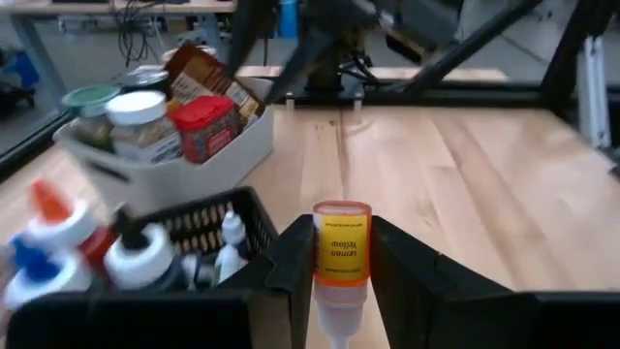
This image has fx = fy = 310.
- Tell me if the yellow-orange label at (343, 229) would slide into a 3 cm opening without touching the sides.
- yes
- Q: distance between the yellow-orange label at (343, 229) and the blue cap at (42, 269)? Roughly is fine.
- approx. 14 cm
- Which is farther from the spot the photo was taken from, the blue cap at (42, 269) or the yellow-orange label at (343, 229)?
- the blue cap
